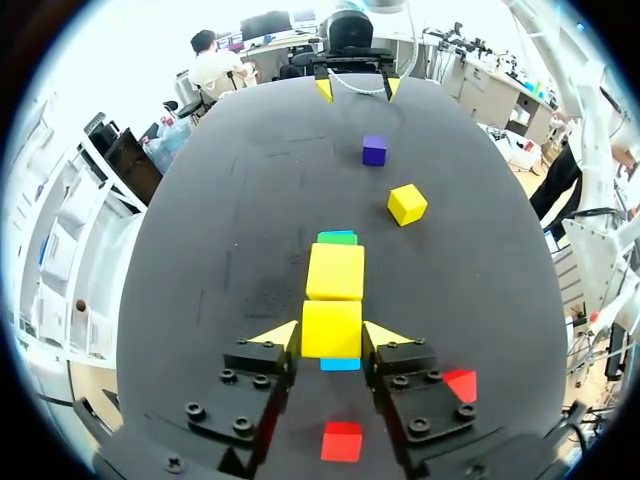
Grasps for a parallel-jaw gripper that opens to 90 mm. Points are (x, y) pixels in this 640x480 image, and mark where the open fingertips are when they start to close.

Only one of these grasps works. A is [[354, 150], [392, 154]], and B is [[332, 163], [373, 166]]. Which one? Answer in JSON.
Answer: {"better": "A", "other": "slips"}

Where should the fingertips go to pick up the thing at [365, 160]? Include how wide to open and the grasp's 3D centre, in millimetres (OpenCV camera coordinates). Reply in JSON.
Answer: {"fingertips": [[355, 153], [391, 157]], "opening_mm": 51, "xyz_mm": [61, -126, 273]}

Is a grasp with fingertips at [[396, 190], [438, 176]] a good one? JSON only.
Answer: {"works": false, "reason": "slips"}

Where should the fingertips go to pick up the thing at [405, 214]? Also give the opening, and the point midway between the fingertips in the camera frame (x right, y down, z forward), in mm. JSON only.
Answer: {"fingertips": [[395, 183], [415, 241]], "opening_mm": 83, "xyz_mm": [86, -41, 229]}

